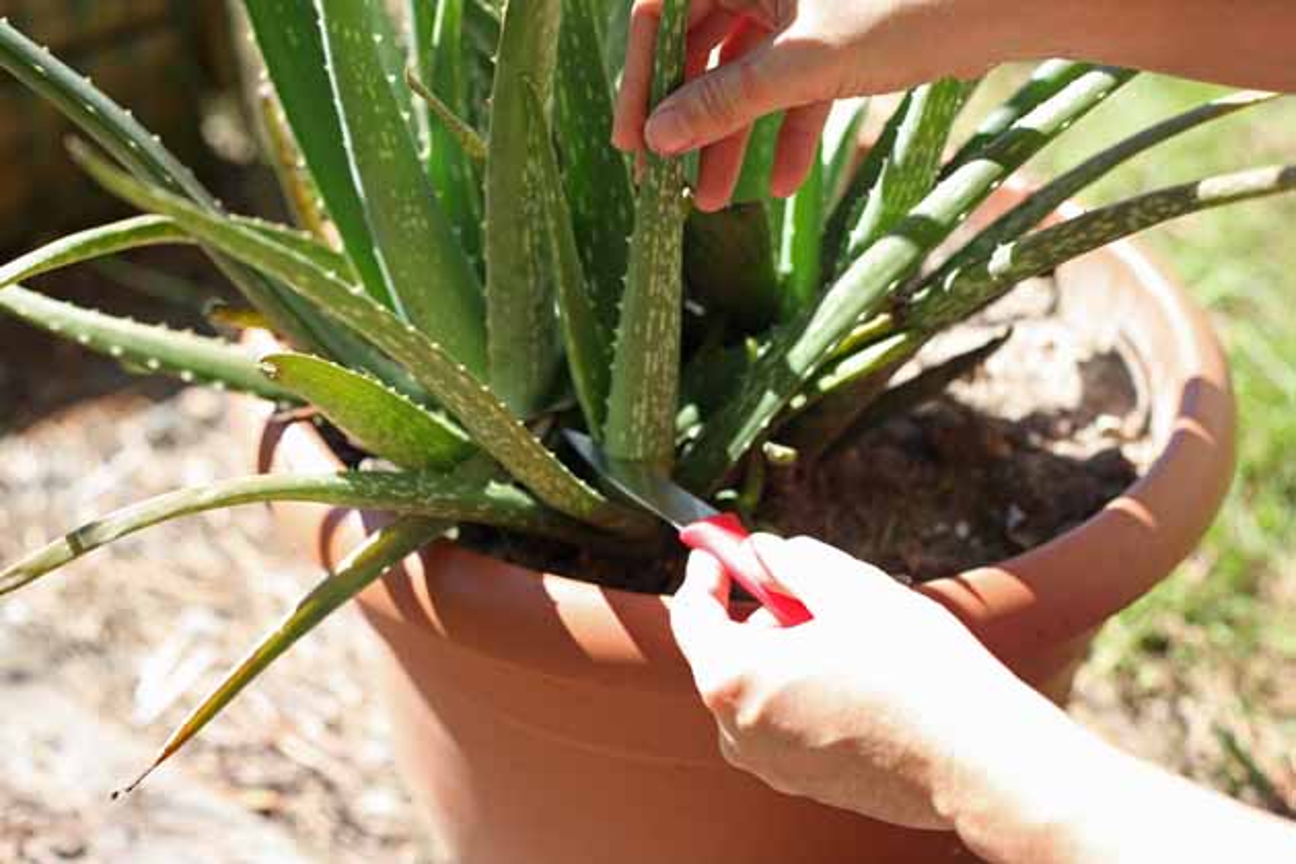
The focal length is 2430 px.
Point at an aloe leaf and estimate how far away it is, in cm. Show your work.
Position in the image: (396, 344)
Edges: (79, 147), (642, 525)
Span in the image = √((642 − 79)² + (525 − 147)²) = 678 px
Real span ≈ 28.0 cm
Depth = focal length × real span ÷ span in the image = 2430 × 28.0 ÷ 678 = 100.4 cm
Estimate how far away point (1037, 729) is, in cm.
87.3
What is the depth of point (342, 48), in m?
1.061
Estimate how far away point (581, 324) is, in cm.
108.6
